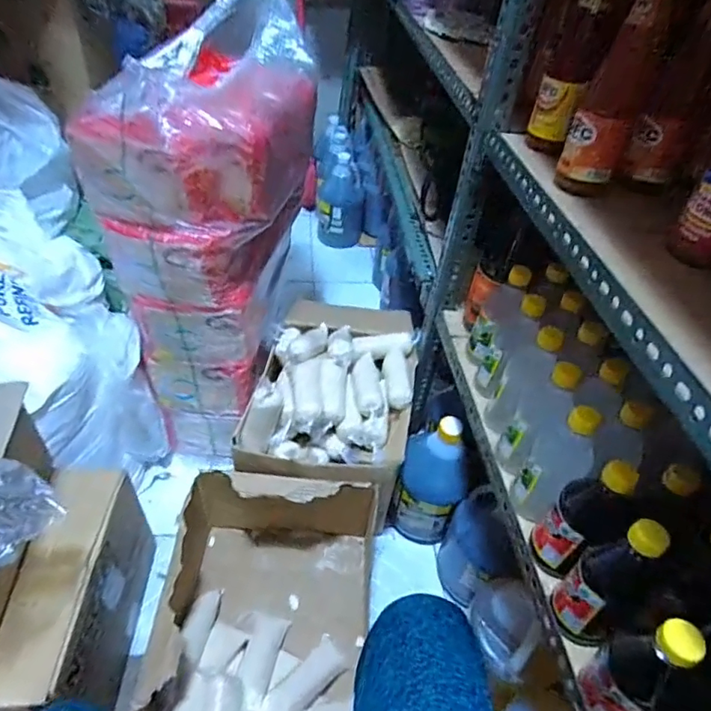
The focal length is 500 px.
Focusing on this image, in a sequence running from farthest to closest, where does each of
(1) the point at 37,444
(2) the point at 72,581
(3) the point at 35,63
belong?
(3) the point at 35,63 > (1) the point at 37,444 > (2) the point at 72,581

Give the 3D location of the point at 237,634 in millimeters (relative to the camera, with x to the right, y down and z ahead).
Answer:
(-205, 486, 878)

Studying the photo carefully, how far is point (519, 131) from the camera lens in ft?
2.177

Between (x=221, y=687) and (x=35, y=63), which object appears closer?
(x=221, y=687)

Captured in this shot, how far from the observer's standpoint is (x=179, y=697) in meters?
0.681

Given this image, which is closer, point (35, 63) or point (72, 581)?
point (72, 581)

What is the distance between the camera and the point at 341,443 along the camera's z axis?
33.89 inches

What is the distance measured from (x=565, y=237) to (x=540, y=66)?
0.908 feet

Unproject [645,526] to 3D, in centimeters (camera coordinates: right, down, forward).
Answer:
(24.8, 14.6, 43.1)

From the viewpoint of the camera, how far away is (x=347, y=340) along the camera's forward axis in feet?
3.326

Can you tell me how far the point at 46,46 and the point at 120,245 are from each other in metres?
0.810

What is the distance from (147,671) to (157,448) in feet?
1.499

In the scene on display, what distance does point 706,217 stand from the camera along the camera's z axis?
0.449 metres

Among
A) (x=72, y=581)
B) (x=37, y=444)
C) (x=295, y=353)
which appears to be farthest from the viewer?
(x=295, y=353)

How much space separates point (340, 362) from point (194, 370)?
26.6 centimetres

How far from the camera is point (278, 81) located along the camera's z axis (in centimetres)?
85.8

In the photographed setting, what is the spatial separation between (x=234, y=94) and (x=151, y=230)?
254 mm

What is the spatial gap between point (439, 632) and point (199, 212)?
0.630 meters

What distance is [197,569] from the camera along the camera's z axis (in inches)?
35.56

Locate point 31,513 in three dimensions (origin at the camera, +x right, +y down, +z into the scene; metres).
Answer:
(-0.335, 0.163, 0.520)

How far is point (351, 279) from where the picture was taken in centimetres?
157.2

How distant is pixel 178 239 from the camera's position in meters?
0.744

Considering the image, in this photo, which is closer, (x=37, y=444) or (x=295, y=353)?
(x=37, y=444)
